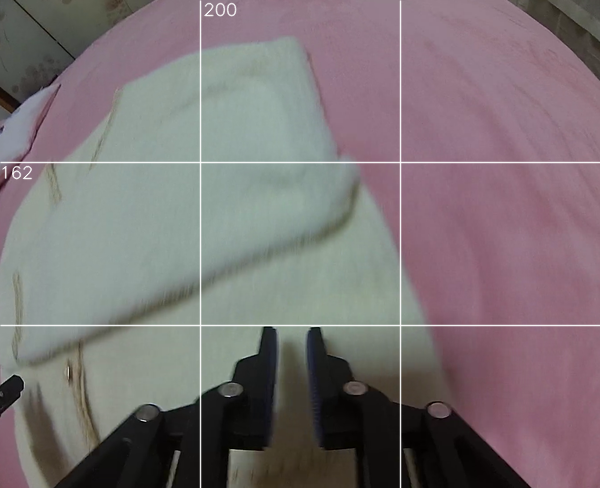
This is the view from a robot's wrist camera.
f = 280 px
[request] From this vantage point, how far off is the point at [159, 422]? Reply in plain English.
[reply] The camera is separated from the point at [159, 422] by 55 mm.
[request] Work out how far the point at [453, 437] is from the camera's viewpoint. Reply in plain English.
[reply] The camera is separated from the point at [453, 437] by 48 mm.
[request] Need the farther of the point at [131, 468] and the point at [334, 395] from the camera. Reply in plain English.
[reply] Given the point at [131, 468] and the point at [334, 395], the farther one from the lens is the point at [334, 395].
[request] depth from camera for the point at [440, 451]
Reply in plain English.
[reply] The camera depth at the point at [440, 451] is 45 mm.
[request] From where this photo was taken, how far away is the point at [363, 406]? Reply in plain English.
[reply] The point at [363, 406] appears at a camera distance of 64 mm.
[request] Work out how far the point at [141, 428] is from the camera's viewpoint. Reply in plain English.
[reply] In this image, the depth of the point at [141, 428] is roughly 51 mm.
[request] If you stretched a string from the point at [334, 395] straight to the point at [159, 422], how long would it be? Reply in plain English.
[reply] Straight-line distance, the point at [334, 395] to the point at [159, 422]: 51 mm.
